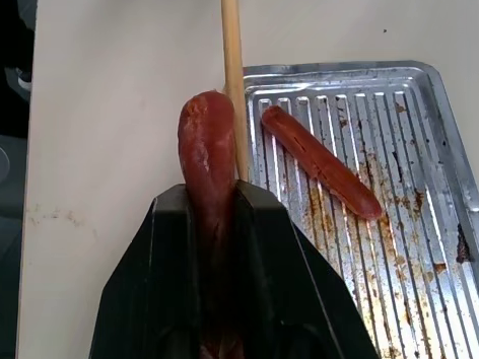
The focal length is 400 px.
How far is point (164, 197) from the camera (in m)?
0.089
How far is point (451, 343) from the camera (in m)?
0.207
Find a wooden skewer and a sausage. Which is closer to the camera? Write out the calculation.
Wooden skewer: at (233, 75), depth ≈ 11.3 cm
Sausage: at (320, 163), depth ≈ 23.7 cm
Comparison: 11.3 < 23.7
Closer to the camera: wooden skewer
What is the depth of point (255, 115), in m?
0.264
